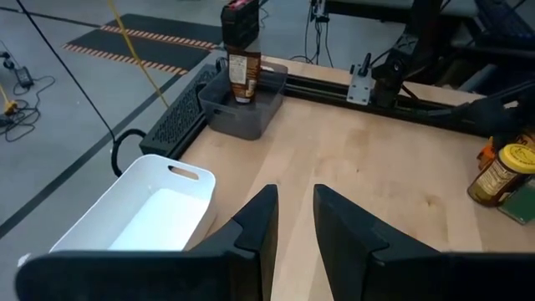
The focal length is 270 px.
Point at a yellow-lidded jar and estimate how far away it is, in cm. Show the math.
Position in the image: (512, 165)
Edges: (492, 162), (513, 185)
Size in pixels = √((513 − 492)² + (185 − 162)²) = 31 px
Physical size ≈ 4.7 cm
Distance = focal length × physical size ÷ size in pixels = 270 × 4.7 ÷ 31 = 40.9 cm
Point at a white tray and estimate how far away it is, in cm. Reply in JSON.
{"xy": [153, 213], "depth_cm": 44.3}
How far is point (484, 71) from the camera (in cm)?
114.8
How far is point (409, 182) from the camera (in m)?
0.497
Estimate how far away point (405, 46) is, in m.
0.521
